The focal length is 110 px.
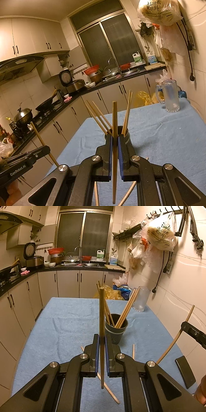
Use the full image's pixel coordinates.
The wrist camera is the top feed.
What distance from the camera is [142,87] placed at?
1.446 meters

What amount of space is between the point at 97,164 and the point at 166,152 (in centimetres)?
31.8

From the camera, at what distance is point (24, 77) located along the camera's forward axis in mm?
1380

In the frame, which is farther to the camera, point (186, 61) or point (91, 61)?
point (91, 61)

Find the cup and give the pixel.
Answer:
(127, 137)

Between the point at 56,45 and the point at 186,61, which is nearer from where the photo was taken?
the point at 186,61

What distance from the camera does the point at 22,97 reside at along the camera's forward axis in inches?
51.12

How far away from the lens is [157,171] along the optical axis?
0.194ft

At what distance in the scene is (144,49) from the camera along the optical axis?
1.623 m

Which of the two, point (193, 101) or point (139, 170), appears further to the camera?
point (193, 101)

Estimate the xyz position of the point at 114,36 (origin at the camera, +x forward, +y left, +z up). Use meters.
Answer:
(1.813, -0.190, 1.336)

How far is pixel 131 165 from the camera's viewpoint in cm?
7.1

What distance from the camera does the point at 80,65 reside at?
2.153 metres

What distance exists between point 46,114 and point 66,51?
4.667ft

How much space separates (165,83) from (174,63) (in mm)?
653

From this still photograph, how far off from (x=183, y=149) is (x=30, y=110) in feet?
4.903

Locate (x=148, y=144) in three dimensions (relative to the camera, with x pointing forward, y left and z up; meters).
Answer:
(0.353, -0.167, -0.154)

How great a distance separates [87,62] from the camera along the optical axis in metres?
2.106

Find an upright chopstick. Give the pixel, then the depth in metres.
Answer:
(115, 128), 0.119 metres
